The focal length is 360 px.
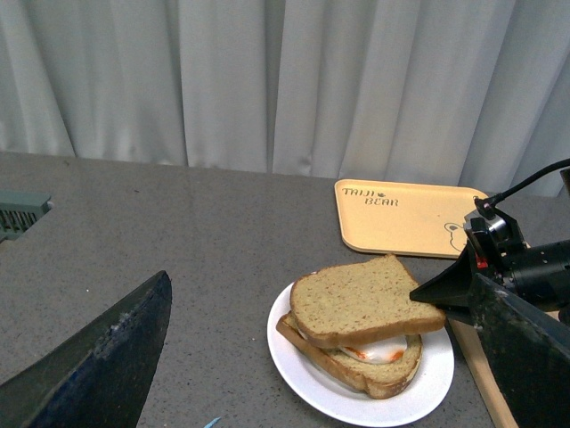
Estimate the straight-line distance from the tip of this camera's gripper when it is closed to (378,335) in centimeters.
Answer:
26.4

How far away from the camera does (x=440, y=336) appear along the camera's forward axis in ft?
1.254

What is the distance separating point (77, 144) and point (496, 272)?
82.2 cm

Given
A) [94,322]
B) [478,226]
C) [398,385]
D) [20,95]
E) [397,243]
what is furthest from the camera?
[20,95]

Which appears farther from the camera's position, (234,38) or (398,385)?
(234,38)

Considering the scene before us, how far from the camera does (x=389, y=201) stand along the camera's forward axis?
0.687 m

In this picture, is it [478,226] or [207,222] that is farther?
[207,222]

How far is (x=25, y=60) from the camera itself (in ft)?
2.168

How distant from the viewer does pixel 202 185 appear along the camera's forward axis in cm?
70.5

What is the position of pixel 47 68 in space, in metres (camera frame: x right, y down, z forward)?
(-0.459, -0.292, 0.682)

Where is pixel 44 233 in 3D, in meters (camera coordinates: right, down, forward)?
(-0.377, 0.022, 0.553)

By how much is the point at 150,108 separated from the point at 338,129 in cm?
37.7

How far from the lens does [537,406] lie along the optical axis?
0.247 feet

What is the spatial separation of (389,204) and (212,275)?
1.212 ft

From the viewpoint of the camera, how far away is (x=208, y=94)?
675 mm

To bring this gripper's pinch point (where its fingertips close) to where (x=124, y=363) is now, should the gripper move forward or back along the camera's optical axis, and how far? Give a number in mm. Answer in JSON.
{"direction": "back", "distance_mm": 28}

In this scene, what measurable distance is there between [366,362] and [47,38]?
763 mm

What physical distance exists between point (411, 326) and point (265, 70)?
0.507 metres

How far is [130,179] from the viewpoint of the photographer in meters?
0.711

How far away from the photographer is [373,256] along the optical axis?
54.6 centimetres

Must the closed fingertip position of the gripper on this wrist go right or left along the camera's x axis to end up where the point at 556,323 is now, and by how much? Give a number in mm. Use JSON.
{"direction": "right", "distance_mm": 49}

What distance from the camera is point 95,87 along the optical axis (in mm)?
698

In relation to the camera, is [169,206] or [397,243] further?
[169,206]

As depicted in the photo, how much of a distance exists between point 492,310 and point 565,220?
75.8 cm

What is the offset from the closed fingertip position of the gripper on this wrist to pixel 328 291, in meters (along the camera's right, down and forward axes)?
(0.035, 0.056, 0.270)

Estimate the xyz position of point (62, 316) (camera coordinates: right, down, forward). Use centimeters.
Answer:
(-26.3, 11.6, 41.8)

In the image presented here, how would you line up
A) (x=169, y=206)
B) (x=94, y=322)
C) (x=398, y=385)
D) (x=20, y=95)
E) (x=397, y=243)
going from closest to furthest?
(x=94, y=322) → (x=398, y=385) → (x=397, y=243) → (x=169, y=206) → (x=20, y=95)
